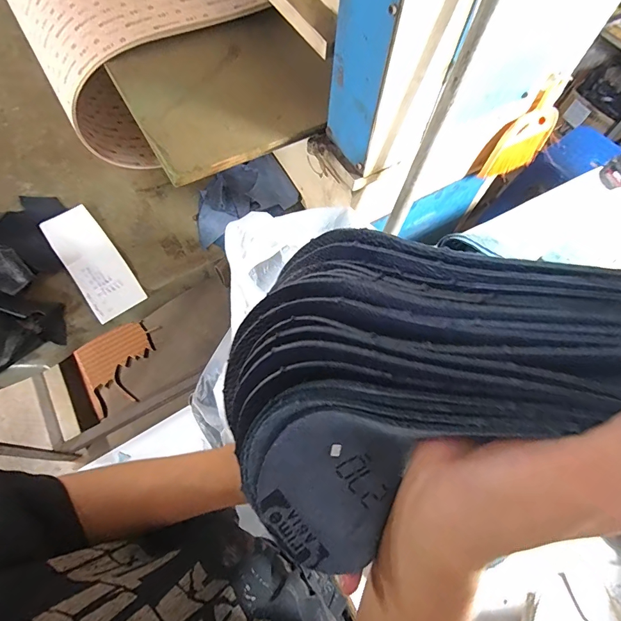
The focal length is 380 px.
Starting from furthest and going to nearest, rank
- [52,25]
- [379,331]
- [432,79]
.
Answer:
[52,25] → [432,79] → [379,331]

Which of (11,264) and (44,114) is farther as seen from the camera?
(44,114)

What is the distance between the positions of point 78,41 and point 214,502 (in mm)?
810

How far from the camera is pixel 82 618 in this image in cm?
21.1

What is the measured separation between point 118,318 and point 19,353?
0.570 feet

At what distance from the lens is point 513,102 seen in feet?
2.163

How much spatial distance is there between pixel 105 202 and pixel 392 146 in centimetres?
66.2

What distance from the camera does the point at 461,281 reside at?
0.556 ft

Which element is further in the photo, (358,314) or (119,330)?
(119,330)

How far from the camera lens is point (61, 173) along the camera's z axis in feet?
2.916

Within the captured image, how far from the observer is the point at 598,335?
0.134 m

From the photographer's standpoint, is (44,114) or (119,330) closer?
(44,114)

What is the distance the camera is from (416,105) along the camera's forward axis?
20.59 inches

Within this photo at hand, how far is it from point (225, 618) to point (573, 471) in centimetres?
26.5

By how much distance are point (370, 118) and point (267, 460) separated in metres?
0.471

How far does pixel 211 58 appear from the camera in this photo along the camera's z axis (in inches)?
26.33

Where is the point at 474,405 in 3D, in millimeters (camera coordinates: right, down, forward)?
(68, 39, 155)

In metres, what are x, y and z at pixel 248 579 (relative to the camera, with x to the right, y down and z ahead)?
(-0.052, 0.225, 0.314)

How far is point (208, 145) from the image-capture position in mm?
574

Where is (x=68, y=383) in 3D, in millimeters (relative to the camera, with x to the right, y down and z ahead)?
(-919, 278, 1424)

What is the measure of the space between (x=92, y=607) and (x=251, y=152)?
1.822 feet

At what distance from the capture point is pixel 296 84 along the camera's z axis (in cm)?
63.5

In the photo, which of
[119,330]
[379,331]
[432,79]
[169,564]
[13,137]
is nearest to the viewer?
[379,331]
